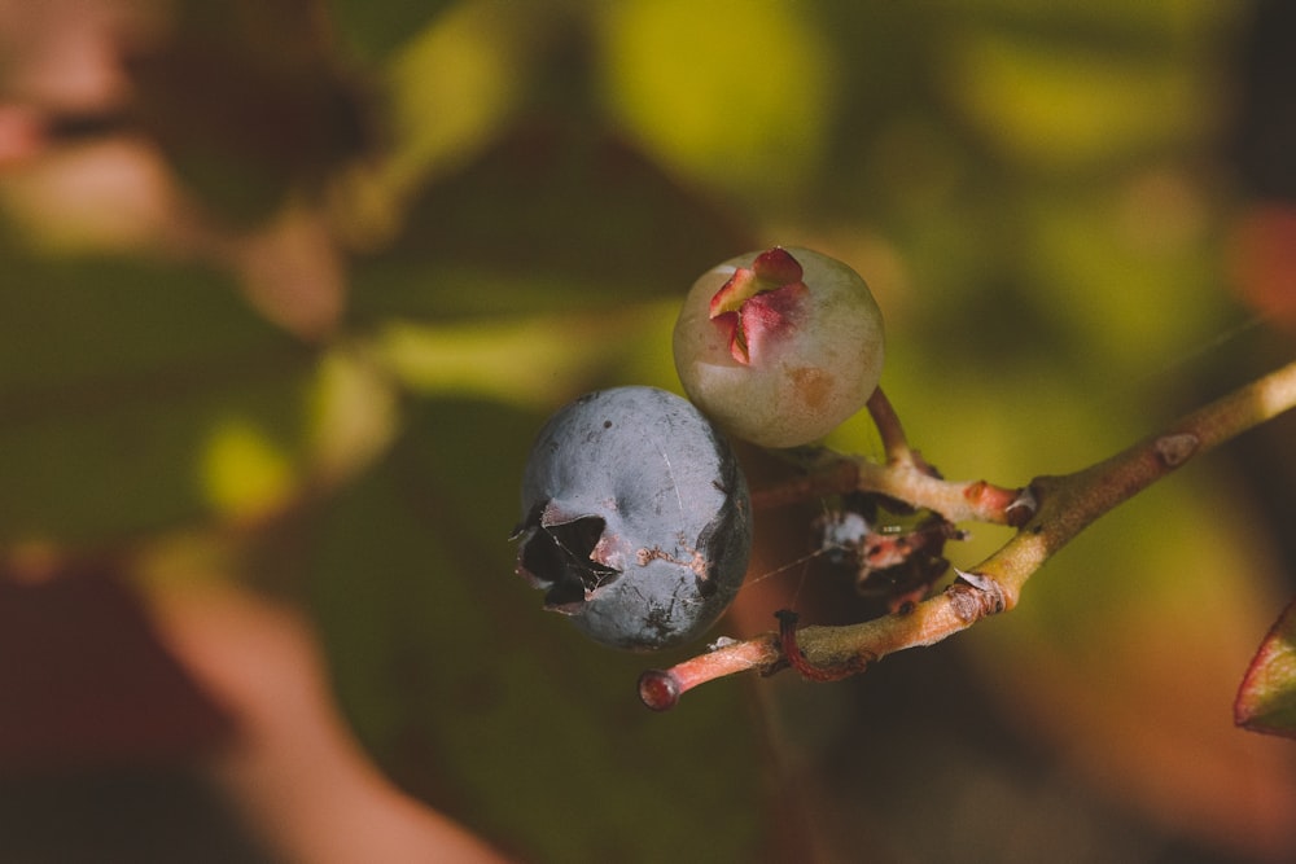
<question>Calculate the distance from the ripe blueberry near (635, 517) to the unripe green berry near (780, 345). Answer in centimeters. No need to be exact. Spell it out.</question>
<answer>one centimetre</answer>
